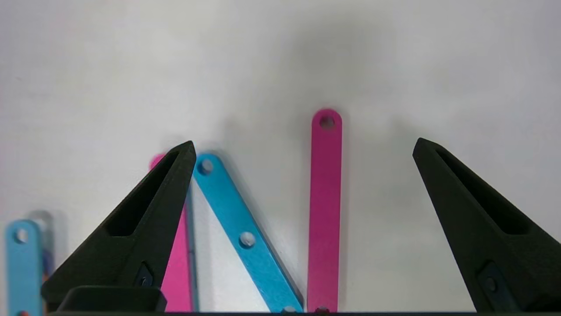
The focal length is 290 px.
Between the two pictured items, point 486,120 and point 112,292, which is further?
point 486,120

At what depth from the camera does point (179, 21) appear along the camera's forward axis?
18.0 centimetres

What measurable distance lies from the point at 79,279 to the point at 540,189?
222mm

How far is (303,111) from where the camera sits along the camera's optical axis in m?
0.17

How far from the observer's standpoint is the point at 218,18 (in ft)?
0.58

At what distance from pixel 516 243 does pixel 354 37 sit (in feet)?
0.46

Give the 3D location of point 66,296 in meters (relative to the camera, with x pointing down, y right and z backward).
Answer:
(0.029, -0.046, -0.061)

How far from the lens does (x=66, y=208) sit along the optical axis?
0.18 metres

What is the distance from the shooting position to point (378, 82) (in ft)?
0.56

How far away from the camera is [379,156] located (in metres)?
0.17

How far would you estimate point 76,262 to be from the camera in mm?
69

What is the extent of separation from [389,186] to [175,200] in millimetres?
122

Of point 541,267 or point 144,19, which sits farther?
point 144,19

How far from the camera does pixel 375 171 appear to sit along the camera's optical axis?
6.73 inches

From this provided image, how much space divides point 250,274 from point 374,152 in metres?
0.10

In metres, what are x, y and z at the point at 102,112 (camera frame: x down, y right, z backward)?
(-0.032, -0.116, -0.182)

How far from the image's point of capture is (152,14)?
7.12 inches

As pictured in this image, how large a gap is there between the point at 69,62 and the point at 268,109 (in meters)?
0.13

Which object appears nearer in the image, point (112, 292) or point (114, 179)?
point (112, 292)

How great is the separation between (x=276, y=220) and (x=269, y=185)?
2.2 centimetres

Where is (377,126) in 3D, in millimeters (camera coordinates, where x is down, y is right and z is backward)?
(-21, 57, -171)
